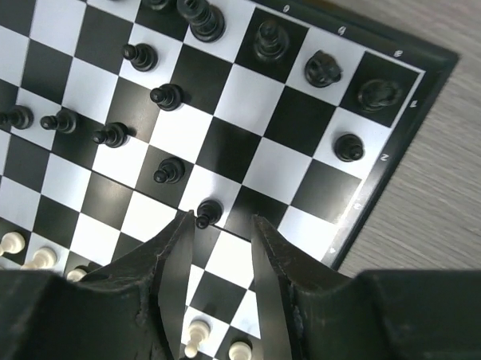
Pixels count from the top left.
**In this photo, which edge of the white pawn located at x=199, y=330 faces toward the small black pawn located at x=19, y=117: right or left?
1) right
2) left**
2

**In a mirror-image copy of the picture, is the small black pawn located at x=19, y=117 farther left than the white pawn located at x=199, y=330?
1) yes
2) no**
2

